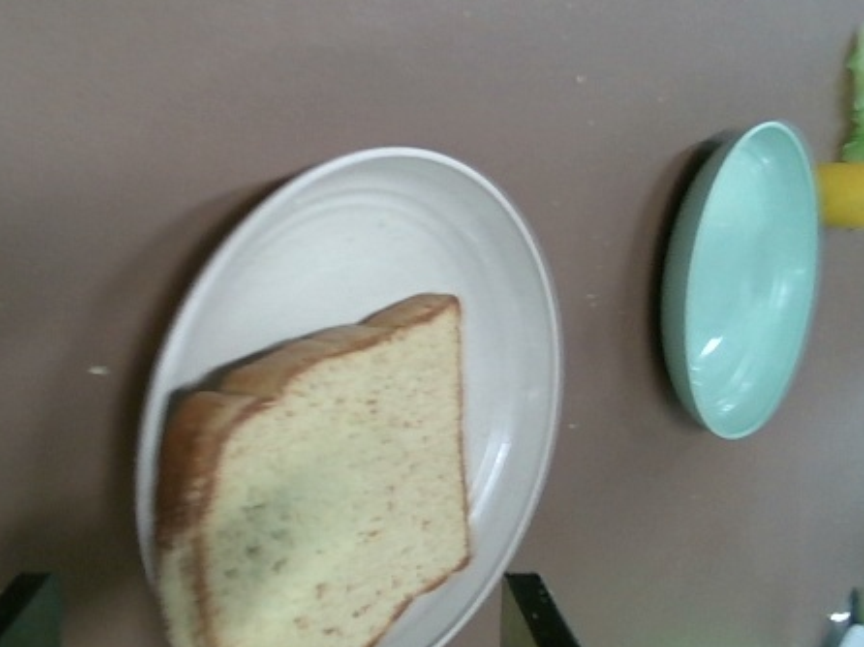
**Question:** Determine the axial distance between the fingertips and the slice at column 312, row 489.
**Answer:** That'd be 7.4 centimeters.

